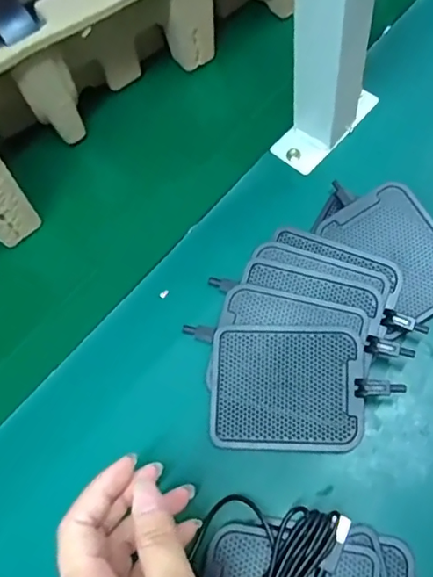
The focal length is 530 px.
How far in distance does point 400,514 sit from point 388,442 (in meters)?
0.043

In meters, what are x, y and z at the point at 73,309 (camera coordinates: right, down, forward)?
(-0.120, 0.018, 0.479)

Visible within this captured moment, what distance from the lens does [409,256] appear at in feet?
1.183

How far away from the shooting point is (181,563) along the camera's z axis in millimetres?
245

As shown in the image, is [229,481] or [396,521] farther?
[229,481]

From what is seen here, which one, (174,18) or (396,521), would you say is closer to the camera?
(396,521)

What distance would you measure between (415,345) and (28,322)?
0.317 m

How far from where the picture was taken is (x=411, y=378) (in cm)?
34.8

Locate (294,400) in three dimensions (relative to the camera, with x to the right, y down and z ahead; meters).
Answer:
(0.054, 0.074, 0.344)

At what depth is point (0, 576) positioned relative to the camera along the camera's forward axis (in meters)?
0.347

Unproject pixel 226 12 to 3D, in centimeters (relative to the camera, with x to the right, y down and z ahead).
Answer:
(1.3, -26.0, 49.5)

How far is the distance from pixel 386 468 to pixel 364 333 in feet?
0.286

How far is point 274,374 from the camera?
0.350 meters

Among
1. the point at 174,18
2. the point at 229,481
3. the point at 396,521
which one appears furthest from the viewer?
the point at 174,18

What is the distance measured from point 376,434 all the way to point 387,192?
172mm

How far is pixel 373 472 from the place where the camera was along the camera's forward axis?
329 mm

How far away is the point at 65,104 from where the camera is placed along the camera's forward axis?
0.426 meters

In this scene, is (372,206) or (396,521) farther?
(372,206)

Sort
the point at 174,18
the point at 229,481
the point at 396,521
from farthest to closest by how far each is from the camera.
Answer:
1. the point at 174,18
2. the point at 229,481
3. the point at 396,521

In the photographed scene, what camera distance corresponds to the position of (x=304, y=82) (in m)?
0.382

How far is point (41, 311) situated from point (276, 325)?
0.221m

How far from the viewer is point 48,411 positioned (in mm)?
381

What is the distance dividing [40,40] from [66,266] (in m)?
0.181
